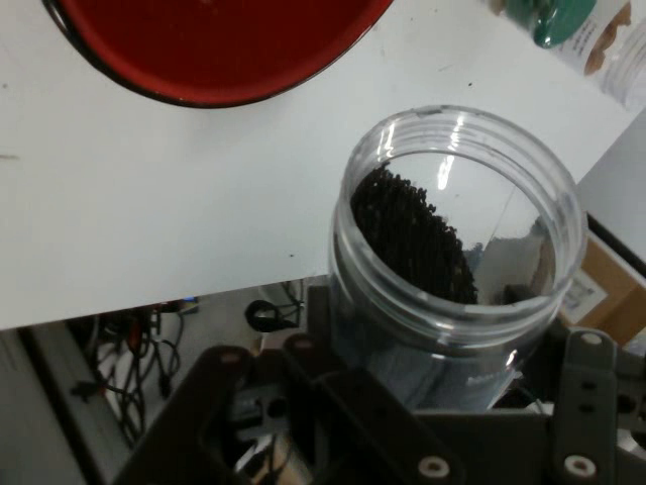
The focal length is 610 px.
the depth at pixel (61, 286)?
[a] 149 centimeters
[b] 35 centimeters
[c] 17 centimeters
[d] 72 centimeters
b
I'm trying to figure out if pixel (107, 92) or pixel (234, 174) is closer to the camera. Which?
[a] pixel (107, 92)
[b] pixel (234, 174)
a
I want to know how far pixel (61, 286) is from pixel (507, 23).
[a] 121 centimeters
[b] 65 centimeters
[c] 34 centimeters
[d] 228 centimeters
c
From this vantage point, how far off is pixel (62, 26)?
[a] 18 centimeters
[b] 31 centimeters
a
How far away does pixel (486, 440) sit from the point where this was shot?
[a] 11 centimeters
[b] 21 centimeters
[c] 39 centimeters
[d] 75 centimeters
a
